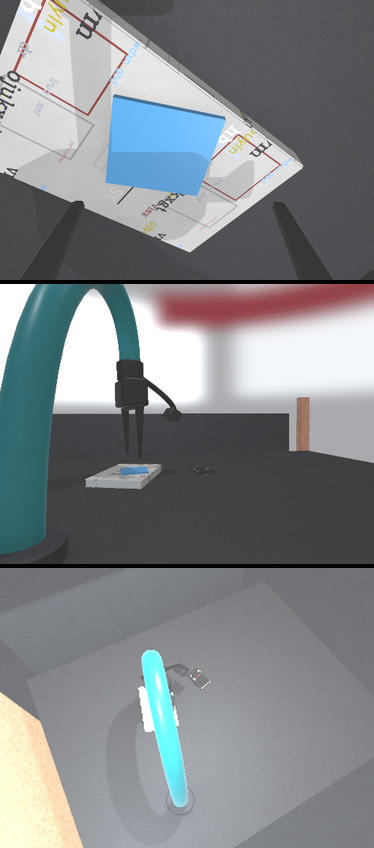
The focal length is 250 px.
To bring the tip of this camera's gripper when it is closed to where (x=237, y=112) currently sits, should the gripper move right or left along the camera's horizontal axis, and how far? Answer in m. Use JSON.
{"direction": "right", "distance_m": 0.034}

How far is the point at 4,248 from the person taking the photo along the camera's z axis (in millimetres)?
228

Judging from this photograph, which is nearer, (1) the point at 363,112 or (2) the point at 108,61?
(2) the point at 108,61

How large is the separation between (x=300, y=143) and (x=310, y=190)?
0.05m

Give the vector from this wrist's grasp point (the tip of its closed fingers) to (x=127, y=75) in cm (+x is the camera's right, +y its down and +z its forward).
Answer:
(-2.6, -6.5, 0.2)

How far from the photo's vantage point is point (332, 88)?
5.92 inches

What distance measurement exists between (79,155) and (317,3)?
0.16 m

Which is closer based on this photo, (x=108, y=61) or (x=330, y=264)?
(x=108, y=61)

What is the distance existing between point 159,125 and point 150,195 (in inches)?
2.39

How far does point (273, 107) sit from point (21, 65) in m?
0.14

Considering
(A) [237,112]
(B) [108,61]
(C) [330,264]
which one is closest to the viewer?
(B) [108,61]

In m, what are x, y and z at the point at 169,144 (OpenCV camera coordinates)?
(-0.010, 0.002, 0.144)

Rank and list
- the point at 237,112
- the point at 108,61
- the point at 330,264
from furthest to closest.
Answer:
1. the point at 330,264
2. the point at 237,112
3. the point at 108,61

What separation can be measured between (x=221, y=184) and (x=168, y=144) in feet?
0.17

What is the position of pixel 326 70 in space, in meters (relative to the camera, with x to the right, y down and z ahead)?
(0.081, -0.041, 0.144)

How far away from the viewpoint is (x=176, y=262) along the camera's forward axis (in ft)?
0.82

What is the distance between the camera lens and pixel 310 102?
15.5 centimetres

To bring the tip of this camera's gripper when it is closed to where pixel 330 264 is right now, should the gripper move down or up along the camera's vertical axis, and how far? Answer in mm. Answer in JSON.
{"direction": "down", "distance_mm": 103}

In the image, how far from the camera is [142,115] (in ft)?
0.44

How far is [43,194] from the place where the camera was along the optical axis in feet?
0.63

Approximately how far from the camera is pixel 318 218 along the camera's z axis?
220 millimetres

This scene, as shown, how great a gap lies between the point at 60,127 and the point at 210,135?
0.09 m

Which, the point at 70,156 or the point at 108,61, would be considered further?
the point at 70,156

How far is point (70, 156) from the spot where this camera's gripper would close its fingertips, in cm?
7.7

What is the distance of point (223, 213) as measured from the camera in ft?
0.61

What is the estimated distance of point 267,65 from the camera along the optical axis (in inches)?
5.54

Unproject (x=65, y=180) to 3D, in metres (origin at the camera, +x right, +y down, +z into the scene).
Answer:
(-0.080, 0.027, 0.162)
